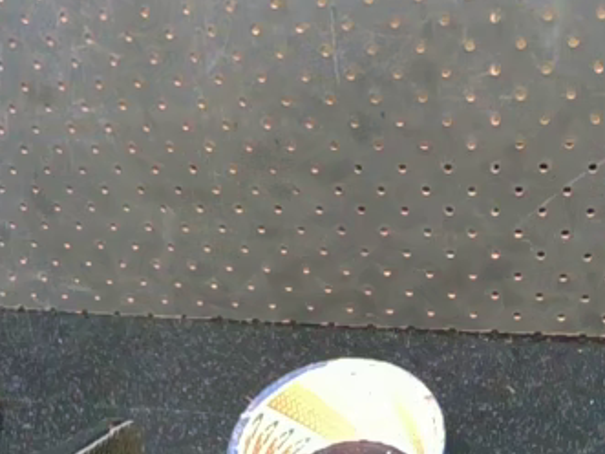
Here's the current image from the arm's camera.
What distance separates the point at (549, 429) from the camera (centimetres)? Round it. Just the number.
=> 28
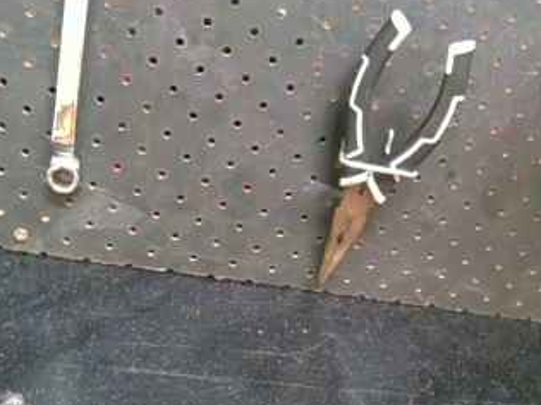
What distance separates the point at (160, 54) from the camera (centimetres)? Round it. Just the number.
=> 31
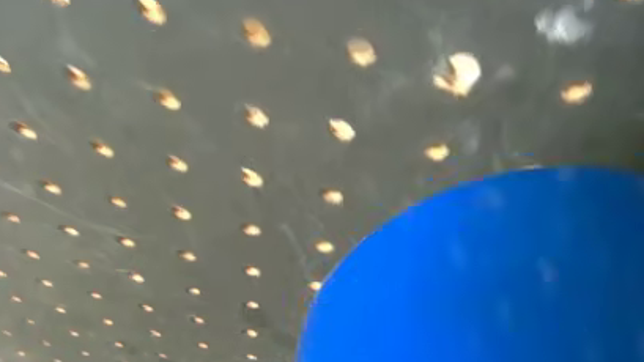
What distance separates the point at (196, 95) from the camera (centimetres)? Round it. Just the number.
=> 11
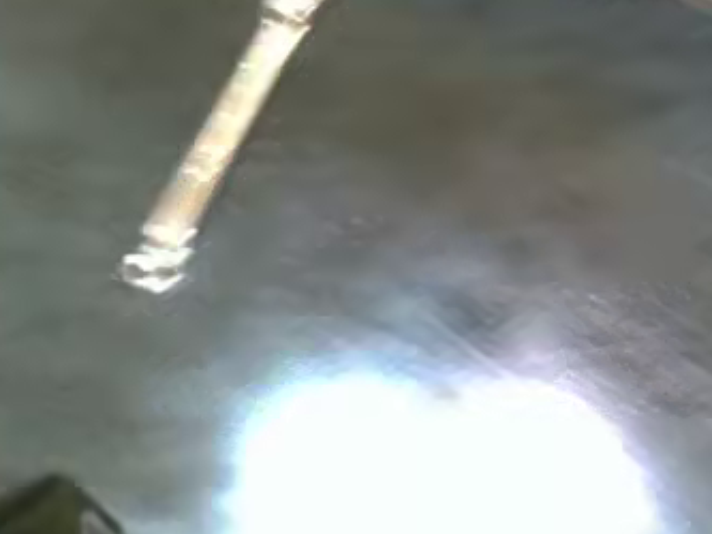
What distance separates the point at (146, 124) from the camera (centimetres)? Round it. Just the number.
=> 40
